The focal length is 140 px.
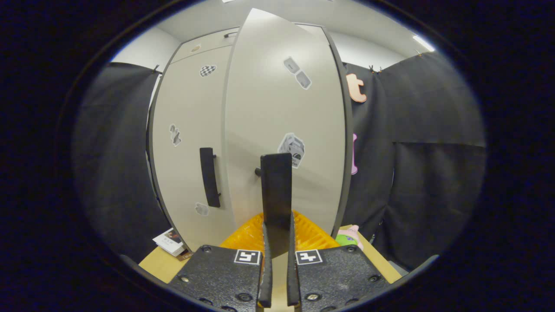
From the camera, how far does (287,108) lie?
27.0cm

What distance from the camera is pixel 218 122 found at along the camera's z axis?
0.279m

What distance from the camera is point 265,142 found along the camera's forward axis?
279mm

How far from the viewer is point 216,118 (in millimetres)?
277

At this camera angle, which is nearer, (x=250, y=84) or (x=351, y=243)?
(x=250, y=84)

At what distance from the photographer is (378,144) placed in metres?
0.840

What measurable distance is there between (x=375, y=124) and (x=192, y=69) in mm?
1128

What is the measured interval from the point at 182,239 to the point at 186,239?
0.094 feet

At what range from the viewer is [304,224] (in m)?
0.110

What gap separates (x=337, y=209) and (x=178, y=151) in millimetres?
431

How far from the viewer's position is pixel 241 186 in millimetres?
294

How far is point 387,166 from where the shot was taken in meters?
0.847

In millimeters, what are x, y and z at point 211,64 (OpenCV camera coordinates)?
(-179, -289, 253)

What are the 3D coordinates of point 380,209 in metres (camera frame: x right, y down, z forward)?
(0.885, 0.487, 0.883)

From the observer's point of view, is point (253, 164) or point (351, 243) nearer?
point (253, 164)

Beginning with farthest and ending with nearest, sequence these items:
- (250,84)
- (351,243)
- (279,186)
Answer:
(351,243) > (250,84) > (279,186)

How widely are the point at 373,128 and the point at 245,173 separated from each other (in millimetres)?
996

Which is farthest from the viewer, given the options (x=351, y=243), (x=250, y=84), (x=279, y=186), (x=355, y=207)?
(x=355, y=207)

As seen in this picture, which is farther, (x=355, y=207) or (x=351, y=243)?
(x=355, y=207)

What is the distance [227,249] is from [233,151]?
24.0 centimetres

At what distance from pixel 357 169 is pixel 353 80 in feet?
2.547

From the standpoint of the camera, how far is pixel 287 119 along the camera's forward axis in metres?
0.273

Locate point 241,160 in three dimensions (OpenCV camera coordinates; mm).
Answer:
(-77, 4, 284)
